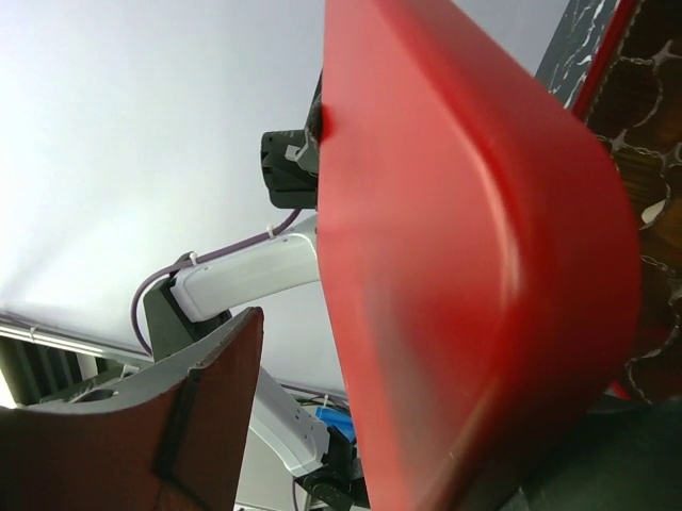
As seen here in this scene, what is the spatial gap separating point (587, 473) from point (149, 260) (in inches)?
33.71

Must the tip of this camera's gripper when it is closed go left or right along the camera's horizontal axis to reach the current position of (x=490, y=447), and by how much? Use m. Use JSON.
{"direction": "right", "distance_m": 0.024}

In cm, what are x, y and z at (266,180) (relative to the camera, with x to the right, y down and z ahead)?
(-7.1, -7.2, 37.7)

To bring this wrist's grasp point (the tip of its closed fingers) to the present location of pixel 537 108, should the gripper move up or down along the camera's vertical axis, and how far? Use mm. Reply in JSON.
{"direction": "up", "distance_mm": 43}

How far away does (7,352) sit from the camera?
248.1 cm

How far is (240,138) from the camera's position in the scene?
2.074 ft

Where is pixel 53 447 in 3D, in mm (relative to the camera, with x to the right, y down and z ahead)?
(-33, 21, 47)

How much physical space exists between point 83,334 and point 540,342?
3.709 ft

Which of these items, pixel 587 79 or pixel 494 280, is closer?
pixel 494 280

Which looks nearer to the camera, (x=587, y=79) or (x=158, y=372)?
(x=158, y=372)

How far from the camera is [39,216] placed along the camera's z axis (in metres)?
0.77

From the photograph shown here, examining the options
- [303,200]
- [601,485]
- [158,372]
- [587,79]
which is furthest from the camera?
[303,200]

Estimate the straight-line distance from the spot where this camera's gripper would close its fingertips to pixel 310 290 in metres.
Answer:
0.67

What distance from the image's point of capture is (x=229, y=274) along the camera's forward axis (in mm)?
426

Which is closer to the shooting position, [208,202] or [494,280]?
[494,280]

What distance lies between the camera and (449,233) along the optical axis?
0.233ft

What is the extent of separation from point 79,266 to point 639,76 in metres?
0.94

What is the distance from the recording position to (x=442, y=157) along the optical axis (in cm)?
7.2

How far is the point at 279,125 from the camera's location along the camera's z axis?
0.61m

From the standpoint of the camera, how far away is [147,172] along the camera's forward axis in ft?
2.25

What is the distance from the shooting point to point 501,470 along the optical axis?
0.07 meters

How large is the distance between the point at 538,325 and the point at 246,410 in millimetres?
94

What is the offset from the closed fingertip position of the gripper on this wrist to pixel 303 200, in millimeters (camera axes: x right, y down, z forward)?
(-37, -75, 240)

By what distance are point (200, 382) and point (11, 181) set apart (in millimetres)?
875

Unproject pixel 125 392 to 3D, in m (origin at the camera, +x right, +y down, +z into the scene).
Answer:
(-0.039, 0.024, 0.074)

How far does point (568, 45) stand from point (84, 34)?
60.7cm

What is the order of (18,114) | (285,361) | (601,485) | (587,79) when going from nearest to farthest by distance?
1. (601,485)
2. (587,79)
3. (18,114)
4. (285,361)
